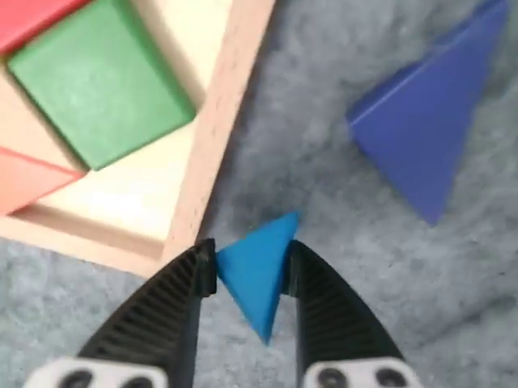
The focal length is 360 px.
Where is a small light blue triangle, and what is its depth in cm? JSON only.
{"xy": [255, 271], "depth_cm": 11.5}
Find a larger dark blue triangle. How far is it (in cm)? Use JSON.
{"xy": [425, 141], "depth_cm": 10.4}
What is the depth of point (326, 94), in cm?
10.7
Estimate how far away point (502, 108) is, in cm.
10.7
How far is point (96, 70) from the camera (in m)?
0.095
